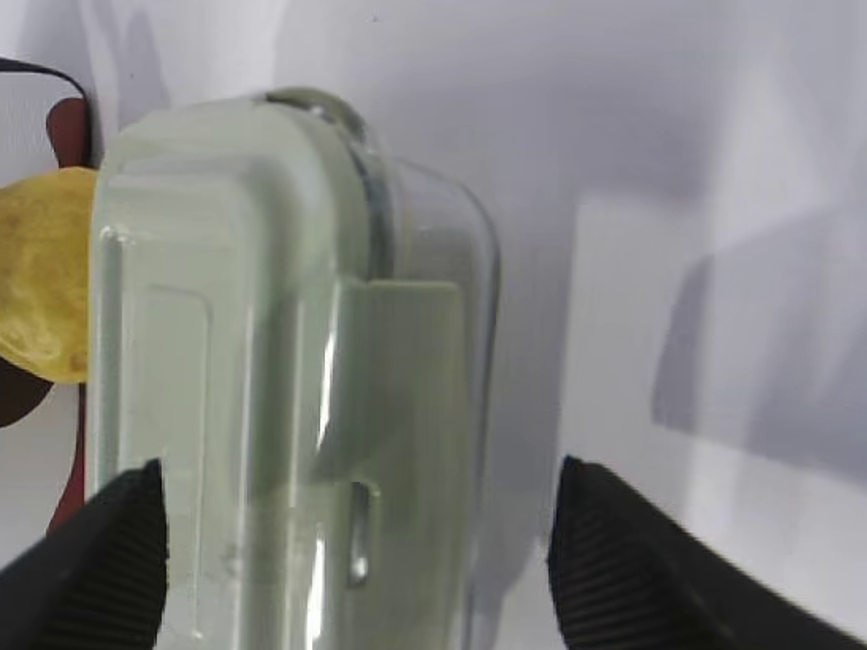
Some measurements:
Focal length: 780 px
1. How far into the scene is the lunch box at column 297, row 428, counting from the camera?
Approximately 129 millimeters
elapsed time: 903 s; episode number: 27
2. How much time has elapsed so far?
903 seconds
3. What horizontal-and-vertical displacement aligns the gripper with the lunch box at column 297, row 428?
Left by 10 millimeters, up by 8 millimeters
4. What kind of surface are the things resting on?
A plain, pale whitish surface
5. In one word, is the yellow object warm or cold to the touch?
Unknown
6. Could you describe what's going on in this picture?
A pale green container with rounded corners and a clear lower part sits between two dark gripper fingers at the bottom of the view. On the left, partly hidden behind it, are a round yellow object and some dark reddish-brown shapes. Soft shadows fall across the pale background.
